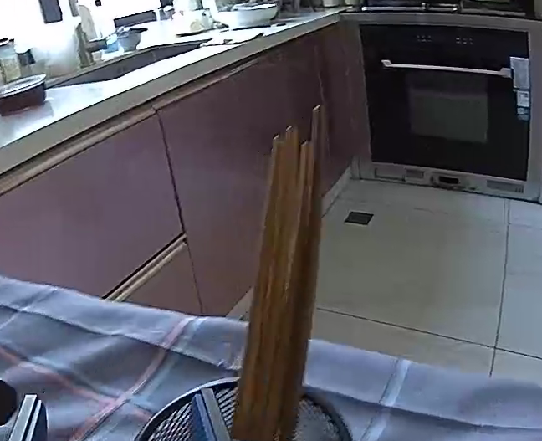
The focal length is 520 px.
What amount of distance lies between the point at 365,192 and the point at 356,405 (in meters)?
2.074

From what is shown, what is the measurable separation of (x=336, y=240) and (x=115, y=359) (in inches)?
65.66

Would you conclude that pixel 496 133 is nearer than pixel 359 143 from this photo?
Yes

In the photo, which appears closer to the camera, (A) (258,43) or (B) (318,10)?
(A) (258,43)

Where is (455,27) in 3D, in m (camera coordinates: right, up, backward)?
(0.817, 0.801, -1.962)

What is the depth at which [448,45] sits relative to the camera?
2012 millimetres

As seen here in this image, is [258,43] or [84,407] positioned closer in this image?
[84,407]

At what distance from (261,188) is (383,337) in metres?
0.581

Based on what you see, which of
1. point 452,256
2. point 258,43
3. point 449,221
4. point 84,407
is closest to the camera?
point 84,407

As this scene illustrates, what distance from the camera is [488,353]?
4.500ft

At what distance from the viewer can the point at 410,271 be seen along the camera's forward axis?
176.9 centimetres

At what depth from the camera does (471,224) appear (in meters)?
2.025

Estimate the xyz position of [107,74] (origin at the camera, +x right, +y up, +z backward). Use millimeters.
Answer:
(-458, 438, -1419)

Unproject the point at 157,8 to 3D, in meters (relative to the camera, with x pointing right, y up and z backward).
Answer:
(-0.461, 0.982, -2.189)

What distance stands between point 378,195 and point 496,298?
0.856m

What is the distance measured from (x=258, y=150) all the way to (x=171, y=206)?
47.7cm

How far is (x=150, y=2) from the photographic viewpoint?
84.72 inches

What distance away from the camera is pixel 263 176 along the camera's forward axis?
5.261ft

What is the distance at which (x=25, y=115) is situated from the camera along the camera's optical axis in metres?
0.943

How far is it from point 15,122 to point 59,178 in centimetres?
16.8

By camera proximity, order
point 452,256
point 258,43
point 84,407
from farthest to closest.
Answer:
1. point 452,256
2. point 258,43
3. point 84,407

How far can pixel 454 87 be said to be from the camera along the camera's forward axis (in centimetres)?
209.0

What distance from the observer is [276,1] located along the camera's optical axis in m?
2.018
